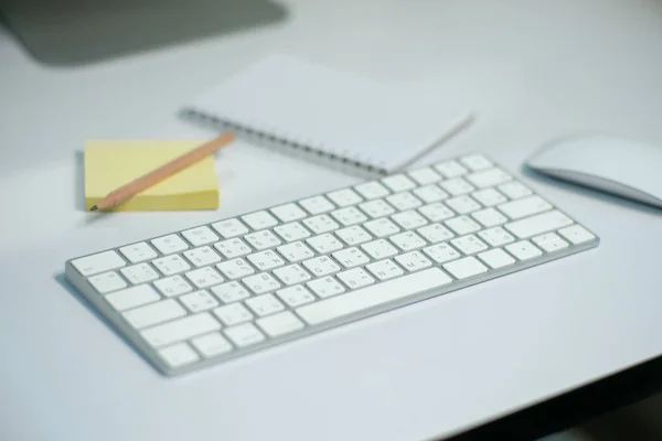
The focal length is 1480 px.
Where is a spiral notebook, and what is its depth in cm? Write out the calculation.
Position in the image: (331, 115)
Endpoints: (185, 106), (466, 126)
Size in the image = √((466 - 185)² + (126 - 106)²) = 282 px
Real size ≈ 18.6 cm
Depth = focal length × real size / size in the image = 1480 × 18.6 / 282 = 97.6 cm
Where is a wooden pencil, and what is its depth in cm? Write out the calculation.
Position in the image: (162, 172)
Endpoints: (91, 211), (233, 135)
Size in the image = √((233 - 91)² + (211 - 135)²) = 161 px
Real size ≈ 9.6 cm
Depth = focal length × real size / size in the image = 1480 × 9.6 / 161 = 88.2 cm
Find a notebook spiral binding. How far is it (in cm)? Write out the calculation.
Position in the image: (291, 146)
Endpoints: (181, 113), (386, 174)
Size in the image = √((386 - 181)² + (174 - 113)²) = 214 px
Real size ≈ 13.7 cm
Depth = focal length × real size / size in the image = 1480 × 13.7 / 214 = 94.7 cm
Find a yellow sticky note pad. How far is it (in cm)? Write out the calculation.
Position in the image: (142, 161)
Endpoints: (84, 164), (217, 185)
Size in the image = √((217 - 84)² + (185 - 164)²) = 135 px
Real size ≈ 8.1 cm
Depth = focal length × real size / size in the image = 1480 × 8.1 / 135 = 88.8 cm
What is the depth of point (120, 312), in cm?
76.9
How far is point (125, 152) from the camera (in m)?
0.912
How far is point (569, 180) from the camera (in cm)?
92.4
